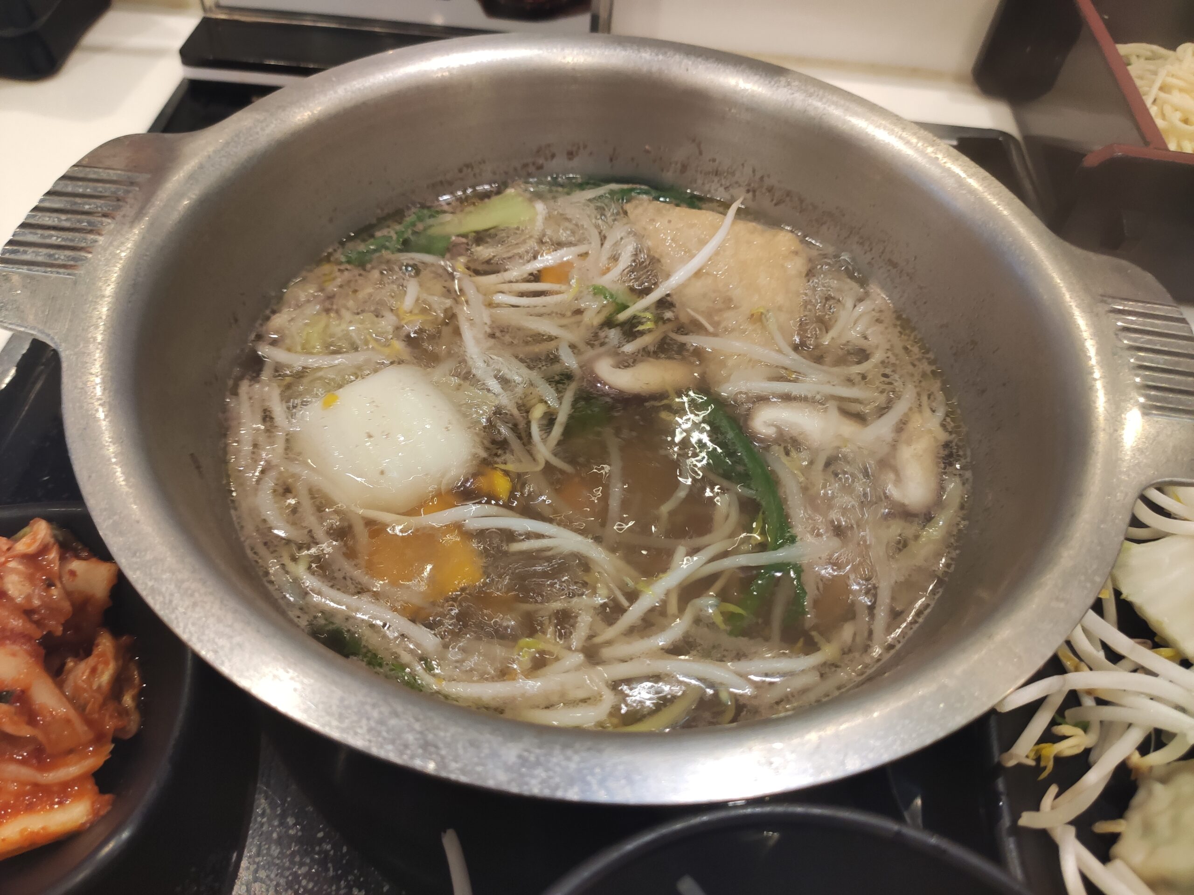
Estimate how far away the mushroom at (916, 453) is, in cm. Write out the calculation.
Edge pixels: (928, 407), (908, 509)
Physical size ≈ 2.6 cm
Size in the image = √((928 − 908)² + (509 − 407)²) = 104 px
Focal length ≈ 900 px
Depth = focal length × physical size / size in the image = 900 × 2.6 / 104 = 22.5 cm
